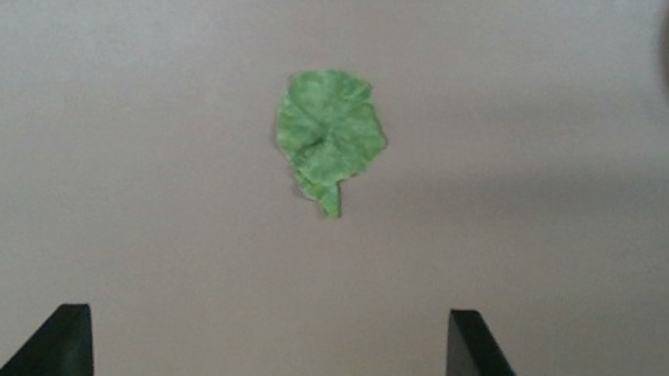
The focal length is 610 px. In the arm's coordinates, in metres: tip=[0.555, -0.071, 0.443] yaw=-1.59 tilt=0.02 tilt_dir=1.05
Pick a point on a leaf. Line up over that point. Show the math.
Leaf: at (329, 134)
Going straight down, the gripper lands at: (308, 138)
Error right in the image ≈ 0.021 m
Error up in the image ≈ 0.003 m
Image right, in the arm's axes = (cos(yaw), sin(yaw)) = (cos(-1.59), sin(-1.59)) = (-0.019, -1.000)
Image up, in the arm's axes = (-sin(yaw), cos(yaw)) = (1.000, -0.019)
Move = error right × image right + error up × image up = 0.021 × (-0.019, -1.000) + 0.003 × (1.000, -0.019) = (0.003, -0.021) m
Target = tip + move = (0.555, -0.071) + (0.003, -0.021) = (0.558, -0.092) m
Distance to move = √(0.003² + (-0.021)²) = 0.021 m
Lined up to begin with (within 0.02 m)? 0.021 ≥ 0.02, so no
